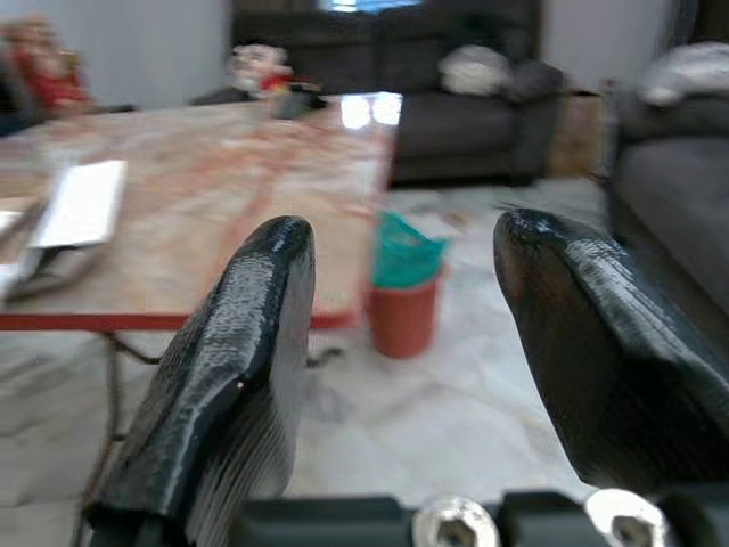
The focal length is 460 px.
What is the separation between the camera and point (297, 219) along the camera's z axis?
0.09m

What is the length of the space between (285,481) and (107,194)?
0.52 m

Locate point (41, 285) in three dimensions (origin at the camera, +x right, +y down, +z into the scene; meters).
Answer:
(-0.270, 0.016, 0.385)

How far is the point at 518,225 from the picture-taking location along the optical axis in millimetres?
89

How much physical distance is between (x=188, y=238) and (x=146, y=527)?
1.441 feet

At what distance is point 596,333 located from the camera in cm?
6.1

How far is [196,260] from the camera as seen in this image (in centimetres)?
42.2

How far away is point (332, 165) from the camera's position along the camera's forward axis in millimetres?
618

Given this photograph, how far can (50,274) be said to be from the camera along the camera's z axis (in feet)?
1.25

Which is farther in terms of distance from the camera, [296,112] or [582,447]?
[296,112]

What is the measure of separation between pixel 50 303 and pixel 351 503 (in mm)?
413

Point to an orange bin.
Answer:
(403, 308)

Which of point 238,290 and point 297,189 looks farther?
point 297,189

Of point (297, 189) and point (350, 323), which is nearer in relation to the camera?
point (350, 323)

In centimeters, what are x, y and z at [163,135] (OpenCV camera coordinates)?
(-38.3, -25.1, 88.2)

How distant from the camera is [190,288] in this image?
38.1cm

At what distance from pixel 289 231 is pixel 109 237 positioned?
466mm

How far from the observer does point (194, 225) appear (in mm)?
488
